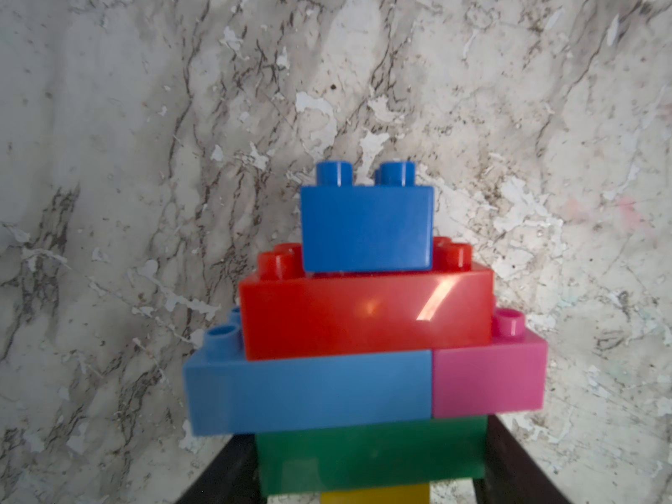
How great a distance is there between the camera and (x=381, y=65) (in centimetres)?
12.9

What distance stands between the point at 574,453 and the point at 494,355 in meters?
0.122

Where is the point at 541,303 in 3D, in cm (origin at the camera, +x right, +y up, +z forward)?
(9.7, -2.3, 12.3)

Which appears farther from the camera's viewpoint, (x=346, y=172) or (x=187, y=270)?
(x=187, y=270)

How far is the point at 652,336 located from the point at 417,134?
0.142 m

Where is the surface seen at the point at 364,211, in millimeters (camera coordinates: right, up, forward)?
(7, 9, 65)

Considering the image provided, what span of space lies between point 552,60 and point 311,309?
0.484 ft

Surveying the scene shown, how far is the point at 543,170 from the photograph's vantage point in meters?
0.120

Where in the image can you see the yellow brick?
(374,494)

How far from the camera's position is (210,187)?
0.144 m

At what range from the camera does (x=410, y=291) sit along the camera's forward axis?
0.209ft

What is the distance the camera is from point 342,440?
0.069 metres

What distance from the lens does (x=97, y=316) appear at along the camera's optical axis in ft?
0.511

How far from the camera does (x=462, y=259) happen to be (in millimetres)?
66

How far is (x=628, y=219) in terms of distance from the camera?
0.116m

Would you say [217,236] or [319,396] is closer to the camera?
[319,396]

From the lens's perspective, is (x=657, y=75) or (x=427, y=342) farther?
(x=657, y=75)

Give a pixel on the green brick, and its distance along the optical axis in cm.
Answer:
(371, 454), 6.9 cm

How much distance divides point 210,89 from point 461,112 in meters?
0.118
